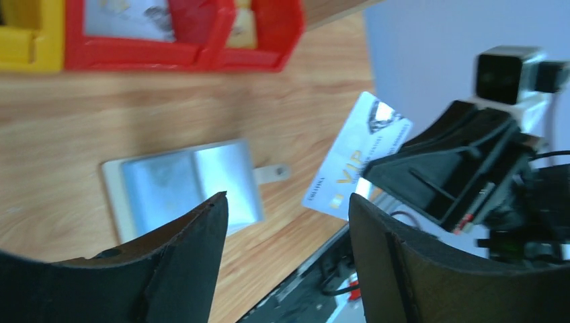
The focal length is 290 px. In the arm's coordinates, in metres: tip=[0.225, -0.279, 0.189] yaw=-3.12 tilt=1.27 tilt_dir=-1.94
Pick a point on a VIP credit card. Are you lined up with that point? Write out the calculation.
VIP credit card: at (374, 130)
Going straight down, the gripper lands at: (139, 205)
Offset right in the picture ~ 0.067 m
Offset up in the picture ~ 0.049 m
Picture right, in the arm's axes = (cos(yaw), sin(yaw)) = (cos(-3.12), sin(-3.12)) = (-1.000, -0.022)
Picture up, in the arm's axes = (-sin(yaw), cos(yaw)) = (0.022, -1.000)
Move = offset right * picture right + offset up * picture up = 0.067 * (-1.000, -0.022) + 0.049 * (0.022, -1.000) = (-0.066, -0.050) m
New position = tip + move = (0.225, -0.279) + (-0.066, -0.050) = (0.159, -0.329) m
Distance to move = sqrt((-0.066)**2 + (-0.050)**2) = 0.083 m
Lined up (within 0.02 m)? 0.083 >= 0.02, so no
